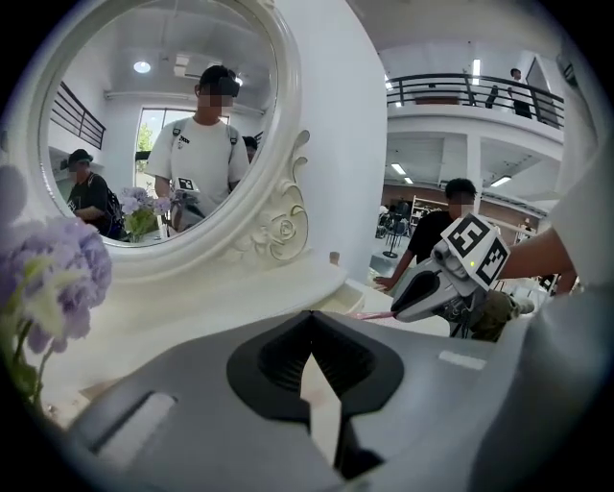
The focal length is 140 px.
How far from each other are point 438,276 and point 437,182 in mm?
5178

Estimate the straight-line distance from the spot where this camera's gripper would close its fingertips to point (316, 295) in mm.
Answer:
154

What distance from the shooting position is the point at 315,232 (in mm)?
420

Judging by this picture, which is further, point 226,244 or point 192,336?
point 226,244

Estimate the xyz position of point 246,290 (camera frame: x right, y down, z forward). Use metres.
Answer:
(-0.116, 0.088, 0.250)

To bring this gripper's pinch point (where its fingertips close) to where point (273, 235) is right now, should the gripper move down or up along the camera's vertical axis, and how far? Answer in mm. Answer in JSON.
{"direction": "up", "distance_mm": 69}

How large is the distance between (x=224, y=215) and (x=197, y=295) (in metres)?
0.151

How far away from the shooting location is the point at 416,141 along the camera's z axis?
2161 millimetres

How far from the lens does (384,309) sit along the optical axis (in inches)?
13.47

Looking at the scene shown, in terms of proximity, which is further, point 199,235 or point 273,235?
point 273,235

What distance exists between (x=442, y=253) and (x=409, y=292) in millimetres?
87

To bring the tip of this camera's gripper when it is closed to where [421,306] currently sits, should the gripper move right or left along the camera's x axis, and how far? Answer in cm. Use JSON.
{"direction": "right", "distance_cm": 15.9}

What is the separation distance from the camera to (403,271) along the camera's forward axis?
0.991 metres

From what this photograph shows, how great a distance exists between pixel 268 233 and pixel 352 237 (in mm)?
443

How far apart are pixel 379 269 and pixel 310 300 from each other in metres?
2.599

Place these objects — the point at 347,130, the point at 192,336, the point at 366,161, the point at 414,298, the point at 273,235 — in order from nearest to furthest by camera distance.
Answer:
the point at 192,336 → the point at 414,298 → the point at 273,235 → the point at 347,130 → the point at 366,161

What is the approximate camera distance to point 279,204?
300mm

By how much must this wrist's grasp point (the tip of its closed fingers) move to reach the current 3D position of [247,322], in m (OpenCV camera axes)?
(-0.094, 0.059, 0.071)

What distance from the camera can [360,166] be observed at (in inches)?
21.37

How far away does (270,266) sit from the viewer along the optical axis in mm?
325

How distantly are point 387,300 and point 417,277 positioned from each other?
20.9cm

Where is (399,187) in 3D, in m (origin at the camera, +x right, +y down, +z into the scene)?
(3.053, -1.862, 4.234)

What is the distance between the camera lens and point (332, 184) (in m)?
0.427

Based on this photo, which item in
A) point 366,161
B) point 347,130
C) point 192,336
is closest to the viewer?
point 192,336

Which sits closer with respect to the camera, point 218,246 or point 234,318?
point 234,318

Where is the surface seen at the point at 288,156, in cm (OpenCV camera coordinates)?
(-4.2, -17.7, 26.8)

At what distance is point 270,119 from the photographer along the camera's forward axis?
0.238 meters
